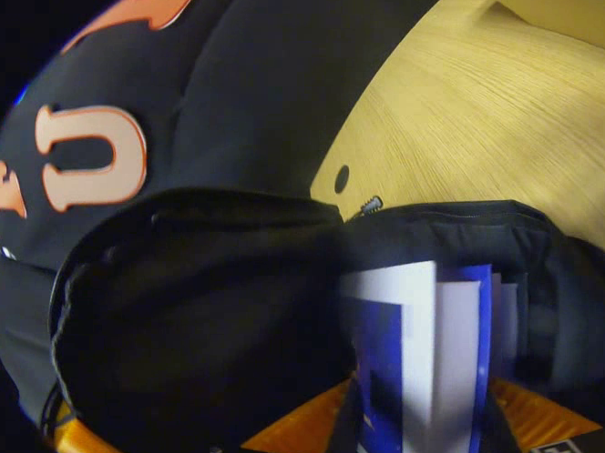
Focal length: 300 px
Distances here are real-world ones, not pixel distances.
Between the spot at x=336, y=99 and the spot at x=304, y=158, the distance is 0.162 m.
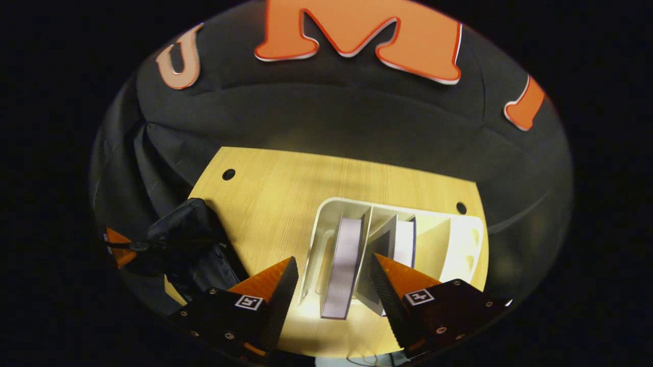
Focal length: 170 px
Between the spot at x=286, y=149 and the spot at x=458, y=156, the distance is 0.567 m.
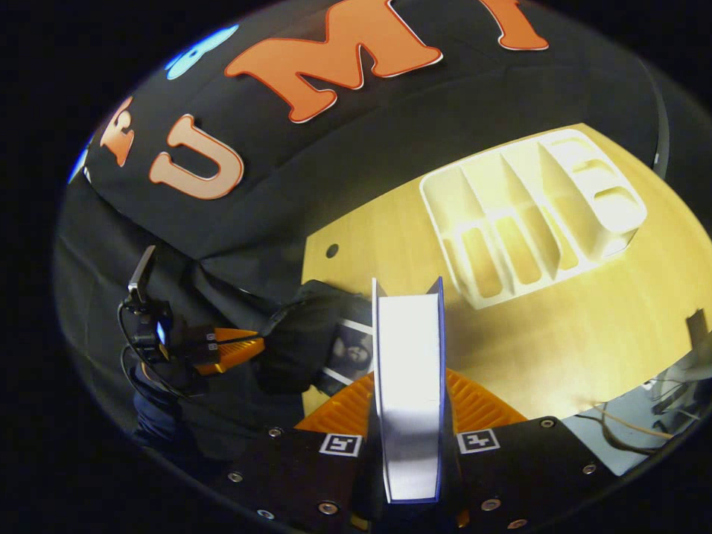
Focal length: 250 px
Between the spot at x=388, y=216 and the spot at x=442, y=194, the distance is 0.286 m.
